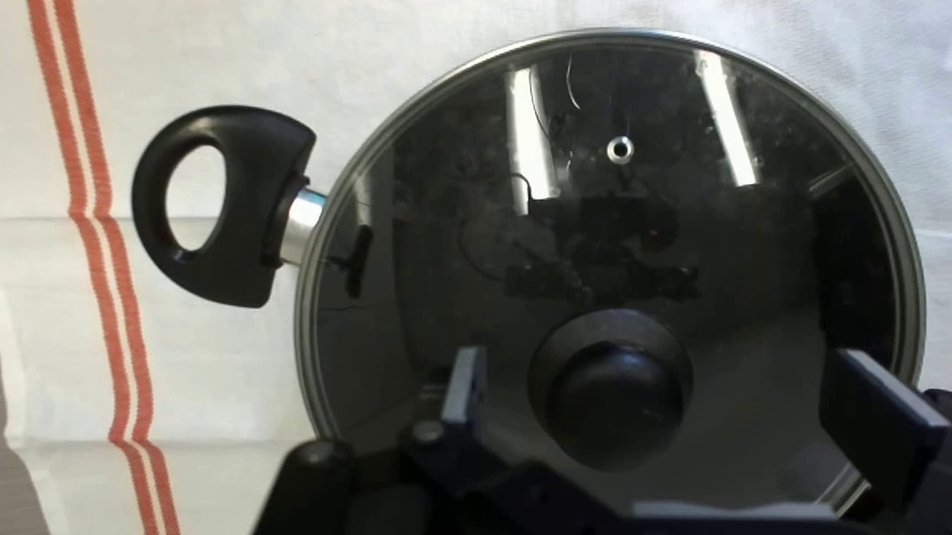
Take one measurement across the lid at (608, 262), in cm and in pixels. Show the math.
Physical span ≈ 23.9 cm
Edge pixels: (329, 198), (921, 335)
Apparent span = √((921 − 329)² + (335 − 198)²) = 608 px
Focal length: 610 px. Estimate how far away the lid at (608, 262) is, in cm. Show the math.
Depth = focal length × physical span / apparent span = 610 × 23.9 / 608 = 24.0 cm
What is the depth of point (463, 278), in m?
0.24
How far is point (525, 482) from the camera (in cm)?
9.6
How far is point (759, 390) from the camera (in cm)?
24.4
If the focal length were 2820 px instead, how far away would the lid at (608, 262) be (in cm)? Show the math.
Depth = focal length × physical span / apparent span = 2820 × 23.9 / 608 = 110.9 cm
